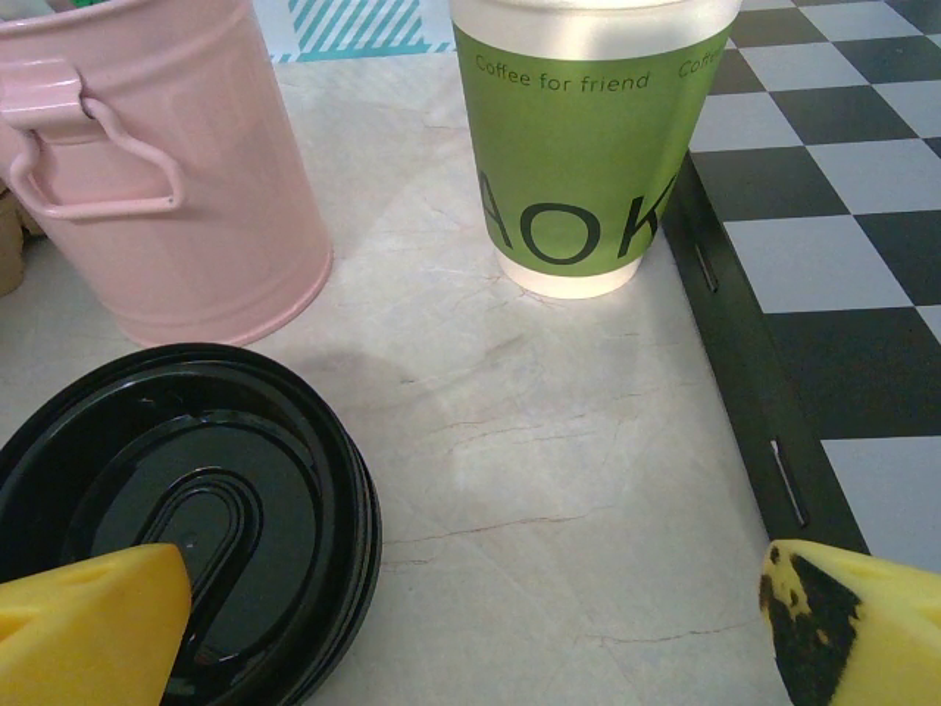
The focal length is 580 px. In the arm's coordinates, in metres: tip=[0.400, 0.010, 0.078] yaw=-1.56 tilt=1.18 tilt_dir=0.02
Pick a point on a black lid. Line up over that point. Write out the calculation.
Black lid: pixel (197, 447)
Where the gripper would land: (486, 673)
Gap right in the image ≈ -0.073 m
Gap up in the image ≈ 0.047 m
Image right, in the arm's axes = (cos(yaw), sin(yaw)) = (cos(-1.56), sin(-1.56)) = (0.011, -1.000)
Image up, in the arm's axes = (-sin(yaw), cos(yaw)) = (1.000, 0.011)
Move = gap right × image right + gap up × image up = -0.073 × (0.011, -1.000) + 0.047 × (1.000, 0.011) = (0.046, 0.074) m
Target = tip + move = (0.400, 0.010) + (0.046, 0.074) = (0.446, 0.084) m
Length of the move = √(0.046² + 0.074²) = 0.087 m
Lined up before the move (within 0.02 m)? 0.087 ≥ 0.02, so no
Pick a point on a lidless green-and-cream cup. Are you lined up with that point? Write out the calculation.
Lidless green-and-cream cup: pixel (585, 91)
Where the gripper would land: (486, 673)
Gap right in the image ≈ 0.033 m
Gap up in the image ≈ 0.115 m
Image right, in the arm's axes = (cos(yaw), sin(yaw)) = (cos(-1.56), sin(-1.56)) = (0.011, -1.000)
Image up, in the arm's axes = (-sin(yaw), cos(yaw)) = (1.000, 0.011)
Move = gap right × image right + gap up × image up = 0.033 × (0.011, -1.000) + 0.115 × (1.000, 0.011) = (0.115, -0.032) m
Target = tip + move = (0.400, 0.010) + (0.115, -0.032) = (0.515, -0.022) m
Length of the move = √(0.115² + (-0.032)²) = 0.119 m
Lined up (within 0.02 m)? 0.119 ≥ 0.02, so no
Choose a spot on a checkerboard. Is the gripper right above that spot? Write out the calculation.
Checkerboard: pixel (815, 150)
Where the gripper would land: (486, 673)
Gap right in the image ≈ 0.123 m
Gap up in the image ≈ 0.152 m
Image right, in the arm's axes = (cos(yaw), sin(yaw)) = (cos(-1.56), sin(-1.56)) = (0.011, -1.000)
Image up, in the arm's axes = (-sin(yaw), cos(yaw)) = (1.000, 0.011)
Move = gap right × image right + gap up × image up = 0.123 × (0.011, -1.000) + 0.152 × (1.000, 0.011) = (0.153, -0.121) m
Target = tip + move = (0.400, 0.010) + (0.153, -0.121) = (0.553, -0.111) m
Length of the move = √(0.153² + (-0.121)²) = 0.195 m
Lined up (within 0.02 m)? 0.195 ≥ 0.02, so no
